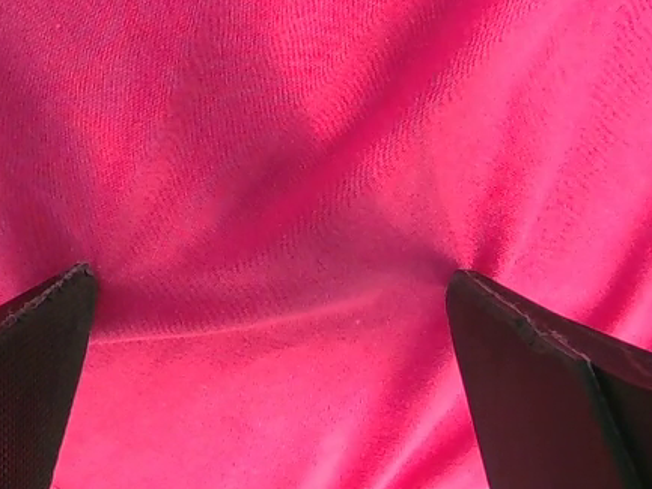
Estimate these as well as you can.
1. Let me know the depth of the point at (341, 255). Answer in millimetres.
145 mm
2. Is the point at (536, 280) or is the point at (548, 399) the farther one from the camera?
The point at (536, 280)
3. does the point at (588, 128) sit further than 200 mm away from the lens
Nope
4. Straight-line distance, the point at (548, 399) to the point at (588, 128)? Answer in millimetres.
76 mm
